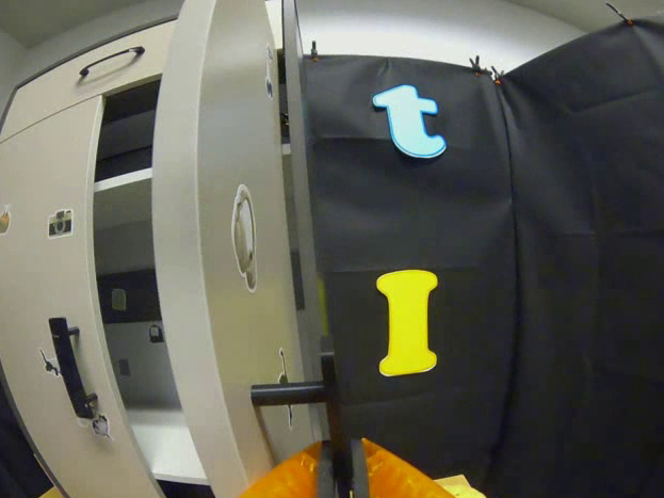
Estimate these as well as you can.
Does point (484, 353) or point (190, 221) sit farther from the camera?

point (484, 353)

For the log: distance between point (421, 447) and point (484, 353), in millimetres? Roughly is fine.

356

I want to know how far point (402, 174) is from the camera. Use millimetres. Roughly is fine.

727

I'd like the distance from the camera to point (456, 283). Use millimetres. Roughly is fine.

736

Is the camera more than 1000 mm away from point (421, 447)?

No

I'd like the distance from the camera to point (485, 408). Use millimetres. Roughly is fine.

722

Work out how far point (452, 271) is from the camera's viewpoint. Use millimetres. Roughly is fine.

737

